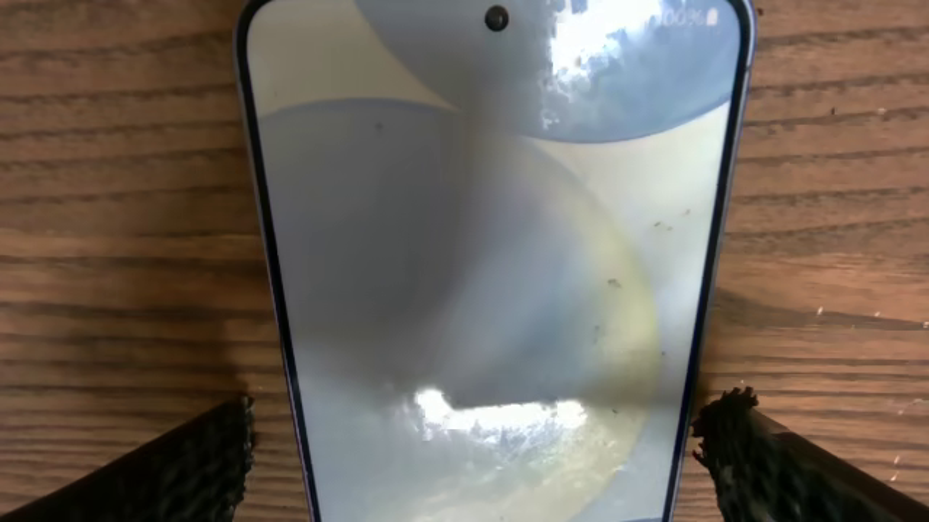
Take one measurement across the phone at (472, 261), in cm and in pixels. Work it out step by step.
Actual span: about 7.8 cm
Endpoints: (269, 261), (714, 261)
Span in the image = 714 - 269 = 445 px
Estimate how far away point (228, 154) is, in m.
0.079
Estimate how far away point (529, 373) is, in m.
0.089
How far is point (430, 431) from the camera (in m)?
0.093
